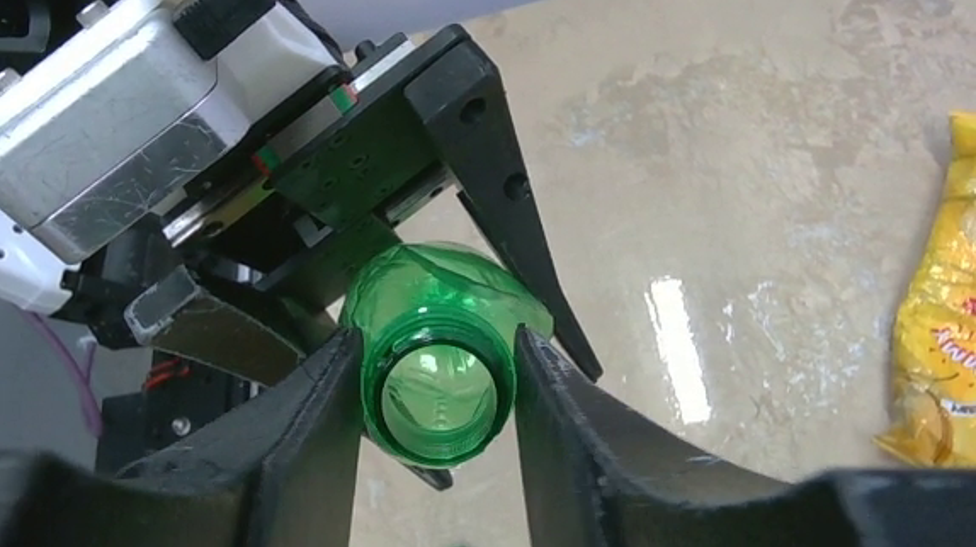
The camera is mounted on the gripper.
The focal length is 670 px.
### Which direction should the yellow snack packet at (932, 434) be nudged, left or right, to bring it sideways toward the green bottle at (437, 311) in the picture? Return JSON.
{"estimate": "left"}

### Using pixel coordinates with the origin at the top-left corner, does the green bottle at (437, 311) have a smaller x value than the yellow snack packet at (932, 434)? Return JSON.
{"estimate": "yes"}

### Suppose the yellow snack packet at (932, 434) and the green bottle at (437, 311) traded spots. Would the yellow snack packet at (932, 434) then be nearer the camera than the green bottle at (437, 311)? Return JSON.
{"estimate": "yes"}

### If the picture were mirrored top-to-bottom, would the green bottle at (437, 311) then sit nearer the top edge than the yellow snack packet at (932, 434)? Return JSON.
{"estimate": "no"}

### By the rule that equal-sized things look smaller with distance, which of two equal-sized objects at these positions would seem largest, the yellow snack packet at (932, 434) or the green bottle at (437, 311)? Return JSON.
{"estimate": "the green bottle"}

